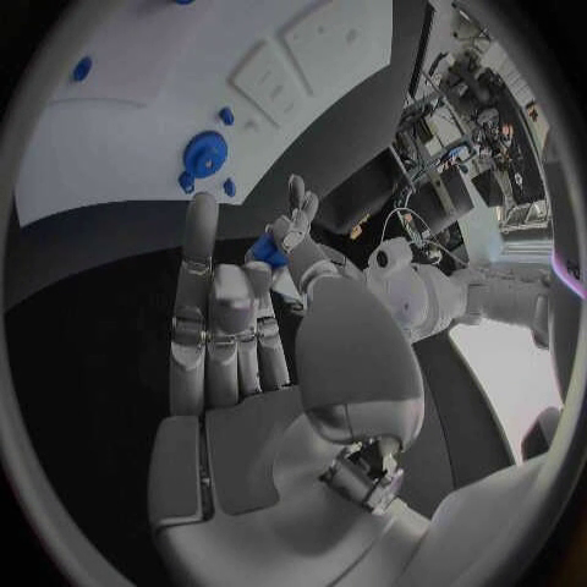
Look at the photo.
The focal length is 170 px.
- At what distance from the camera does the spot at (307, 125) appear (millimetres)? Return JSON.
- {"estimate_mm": 237}
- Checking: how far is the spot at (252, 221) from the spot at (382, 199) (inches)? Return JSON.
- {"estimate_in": 45.6}
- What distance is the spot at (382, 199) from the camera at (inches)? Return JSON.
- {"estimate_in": 44.3}
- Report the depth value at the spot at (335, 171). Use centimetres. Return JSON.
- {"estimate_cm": 48.5}
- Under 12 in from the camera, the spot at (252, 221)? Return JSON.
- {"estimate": false}
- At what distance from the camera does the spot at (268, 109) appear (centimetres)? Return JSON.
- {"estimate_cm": 16.5}
